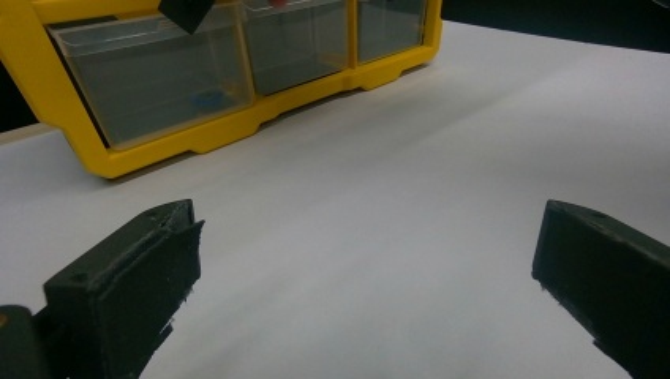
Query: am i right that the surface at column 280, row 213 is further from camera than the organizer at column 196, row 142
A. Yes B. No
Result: B
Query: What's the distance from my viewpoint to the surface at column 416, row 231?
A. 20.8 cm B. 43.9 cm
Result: A
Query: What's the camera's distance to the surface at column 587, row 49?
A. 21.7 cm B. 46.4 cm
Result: B
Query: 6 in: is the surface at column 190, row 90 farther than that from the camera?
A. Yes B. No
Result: A
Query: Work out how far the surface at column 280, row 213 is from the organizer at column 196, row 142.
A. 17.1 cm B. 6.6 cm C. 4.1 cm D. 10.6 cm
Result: D
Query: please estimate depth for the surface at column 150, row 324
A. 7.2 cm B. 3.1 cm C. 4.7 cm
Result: A
